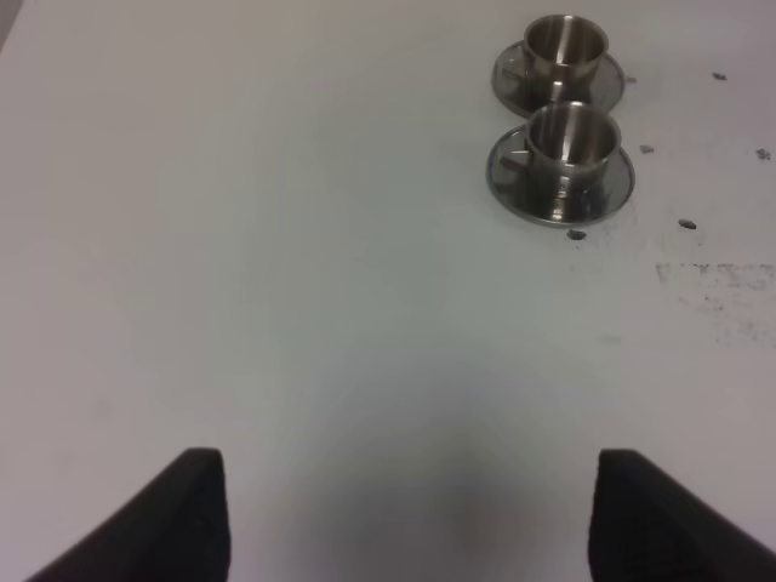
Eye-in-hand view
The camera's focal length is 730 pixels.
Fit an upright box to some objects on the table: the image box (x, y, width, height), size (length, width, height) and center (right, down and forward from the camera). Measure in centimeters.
stainless steel saucer: [486, 126, 149, 101], [9.1, 6.1, 2.0], [10.8, -6.7, 46.5] cm

